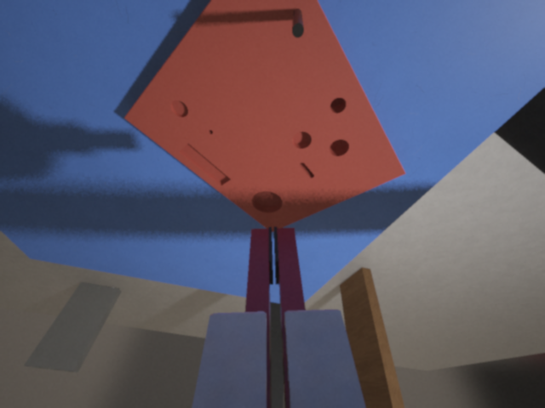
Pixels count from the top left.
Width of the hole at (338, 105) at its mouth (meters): 0.012
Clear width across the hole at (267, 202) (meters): 0.036
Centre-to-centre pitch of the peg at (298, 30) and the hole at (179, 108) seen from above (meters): 0.109
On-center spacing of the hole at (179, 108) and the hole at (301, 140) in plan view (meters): 0.105
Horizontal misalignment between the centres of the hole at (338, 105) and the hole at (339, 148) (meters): 0.038
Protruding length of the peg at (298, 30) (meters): 0.052
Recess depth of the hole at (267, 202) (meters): 0.011
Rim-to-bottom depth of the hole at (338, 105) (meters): 0.013
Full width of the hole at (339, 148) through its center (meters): 0.017
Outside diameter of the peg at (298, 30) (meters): 0.005
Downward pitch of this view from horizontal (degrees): 43
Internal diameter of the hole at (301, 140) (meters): 0.017
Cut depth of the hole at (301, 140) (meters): 0.007
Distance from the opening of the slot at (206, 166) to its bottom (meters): 0.006
